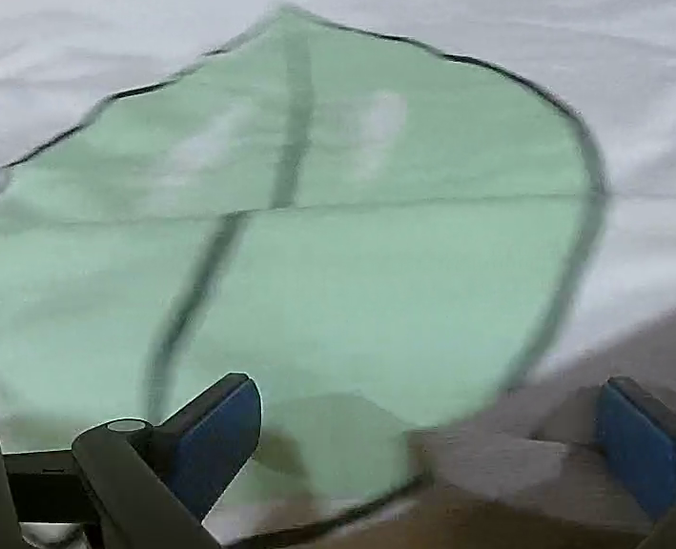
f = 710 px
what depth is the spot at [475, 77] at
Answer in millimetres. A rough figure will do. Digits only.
262
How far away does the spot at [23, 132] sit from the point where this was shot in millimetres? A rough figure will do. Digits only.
290
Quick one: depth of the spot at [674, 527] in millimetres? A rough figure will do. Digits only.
70
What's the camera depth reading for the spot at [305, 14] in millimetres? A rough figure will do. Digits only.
318
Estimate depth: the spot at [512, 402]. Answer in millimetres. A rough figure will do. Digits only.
159
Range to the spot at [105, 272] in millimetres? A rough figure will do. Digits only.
209
